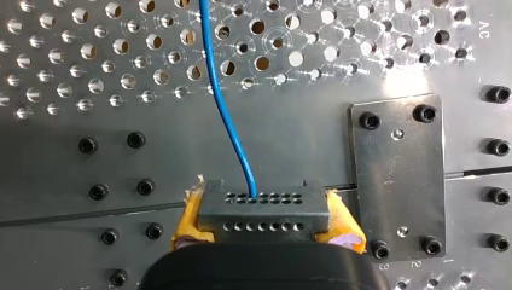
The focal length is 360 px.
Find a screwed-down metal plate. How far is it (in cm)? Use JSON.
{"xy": [399, 148], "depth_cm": 21.2}
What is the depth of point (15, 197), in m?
0.237
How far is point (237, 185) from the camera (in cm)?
22.7
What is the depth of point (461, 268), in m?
0.230
